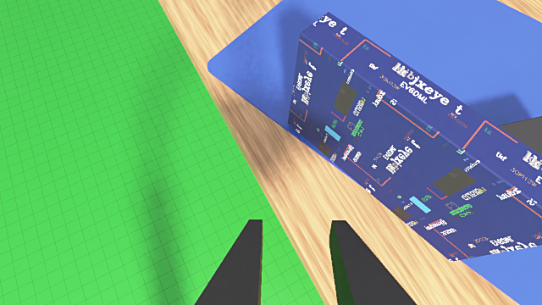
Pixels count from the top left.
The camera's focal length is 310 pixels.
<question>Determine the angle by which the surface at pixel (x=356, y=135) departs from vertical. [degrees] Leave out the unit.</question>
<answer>0</answer>
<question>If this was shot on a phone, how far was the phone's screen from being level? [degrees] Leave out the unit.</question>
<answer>25</answer>
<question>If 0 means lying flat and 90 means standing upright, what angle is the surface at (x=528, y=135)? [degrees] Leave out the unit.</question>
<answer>0</answer>
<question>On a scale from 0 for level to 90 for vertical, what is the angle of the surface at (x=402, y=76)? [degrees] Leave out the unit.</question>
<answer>0</answer>
